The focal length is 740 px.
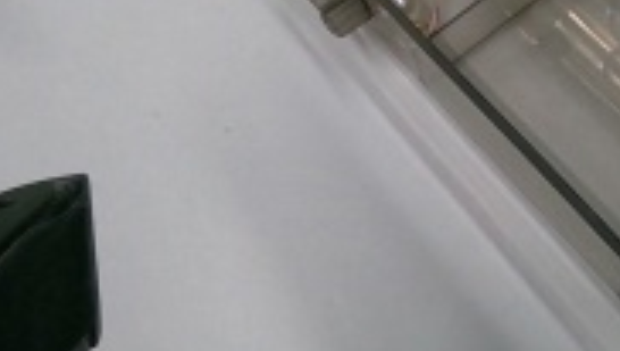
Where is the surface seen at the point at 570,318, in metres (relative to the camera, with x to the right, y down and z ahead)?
(0.058, 0.032, 0.161)

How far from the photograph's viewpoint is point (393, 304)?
17.2cm

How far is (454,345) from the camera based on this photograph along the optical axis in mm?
165

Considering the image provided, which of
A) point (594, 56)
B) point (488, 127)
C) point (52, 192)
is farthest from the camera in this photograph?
point (594, 56)

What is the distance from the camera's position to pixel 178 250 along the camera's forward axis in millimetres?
192

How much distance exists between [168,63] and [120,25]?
23 mm

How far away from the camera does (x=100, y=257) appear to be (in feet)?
0.647

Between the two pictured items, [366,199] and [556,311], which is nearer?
[556,311]

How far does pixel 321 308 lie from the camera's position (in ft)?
0.579

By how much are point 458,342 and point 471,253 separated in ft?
0.068

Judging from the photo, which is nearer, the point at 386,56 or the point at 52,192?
the point at 52,192

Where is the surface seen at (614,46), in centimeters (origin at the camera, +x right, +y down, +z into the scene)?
(7.8, -3.3, 18.1)

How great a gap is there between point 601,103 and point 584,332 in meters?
0.056

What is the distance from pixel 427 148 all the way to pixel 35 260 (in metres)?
0.125

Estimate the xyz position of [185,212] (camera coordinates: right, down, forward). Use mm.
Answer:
(-32, 9, 196)

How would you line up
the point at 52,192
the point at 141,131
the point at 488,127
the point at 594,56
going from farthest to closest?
the point at 141,131 > the point at 594,56 > the point at 488,127 > the point at 52,192

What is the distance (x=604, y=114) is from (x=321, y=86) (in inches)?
2.90

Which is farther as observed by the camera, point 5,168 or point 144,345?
point 5,168

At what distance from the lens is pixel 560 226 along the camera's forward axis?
0.160 m

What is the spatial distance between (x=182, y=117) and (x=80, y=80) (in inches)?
1.46

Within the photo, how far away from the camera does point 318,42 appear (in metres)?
0.206

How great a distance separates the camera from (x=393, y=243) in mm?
178

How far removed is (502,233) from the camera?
0.565 feet
